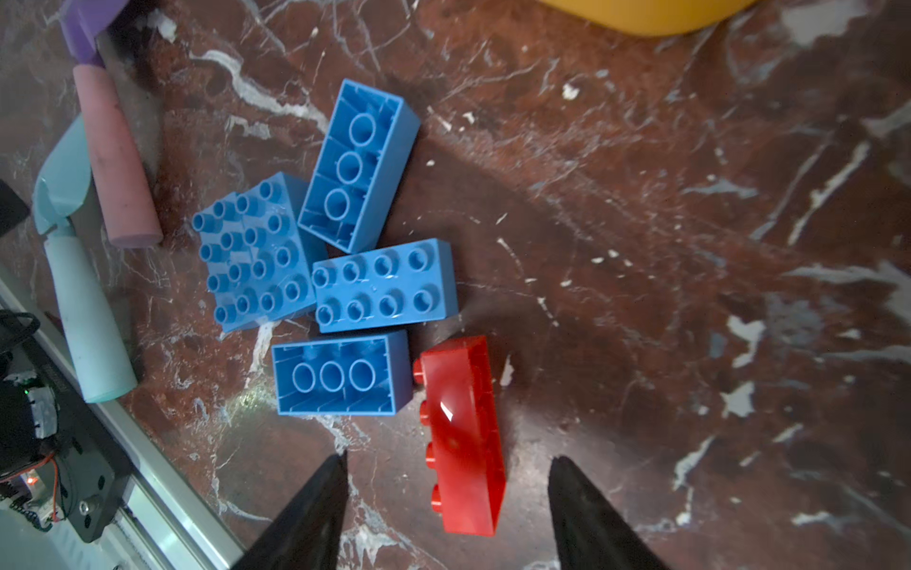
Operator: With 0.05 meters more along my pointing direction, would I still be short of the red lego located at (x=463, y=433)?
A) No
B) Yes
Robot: A
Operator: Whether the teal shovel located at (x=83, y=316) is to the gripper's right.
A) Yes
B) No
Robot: B
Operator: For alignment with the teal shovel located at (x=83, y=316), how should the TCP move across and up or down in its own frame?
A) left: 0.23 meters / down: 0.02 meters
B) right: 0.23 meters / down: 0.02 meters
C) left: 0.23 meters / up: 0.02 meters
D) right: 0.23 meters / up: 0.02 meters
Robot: A
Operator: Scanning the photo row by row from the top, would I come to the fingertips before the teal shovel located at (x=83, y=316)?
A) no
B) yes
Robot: A
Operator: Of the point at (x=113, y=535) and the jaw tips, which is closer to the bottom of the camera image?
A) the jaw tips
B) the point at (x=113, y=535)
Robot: B
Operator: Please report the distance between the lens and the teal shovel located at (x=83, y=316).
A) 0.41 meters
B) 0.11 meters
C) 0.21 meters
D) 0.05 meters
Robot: C
